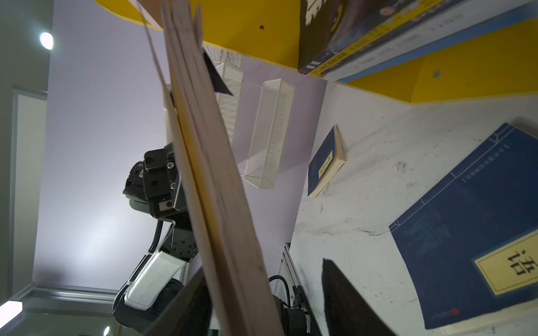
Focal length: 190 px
> If objects in the photo were listed from top to bottom, which of the navy book near (466, 235) or the white book near (471, 12) would come earlier?
A. the white book B. the navy book
A.
> Which side should I shove the white book near (471, 12) from, right or left, so it slides out of the frame across the more distant side edge?
A. left B. right
B.
> Would a stick that only spans the distance from the camera to the white book near (471, 12) be long enough to touch the navy book near (466, 235) from the camera?
A. yes B. no
B.
> Would the white book near (471, 12) need a longer hook than the navy book near (466, 235) to pull it in to the camera?
A. yes B. no
B.
> Laying a cloth over one half of the frame, right or left, which half leaves the navy book near (466, 235) uncovered?
A. left B. right
A.
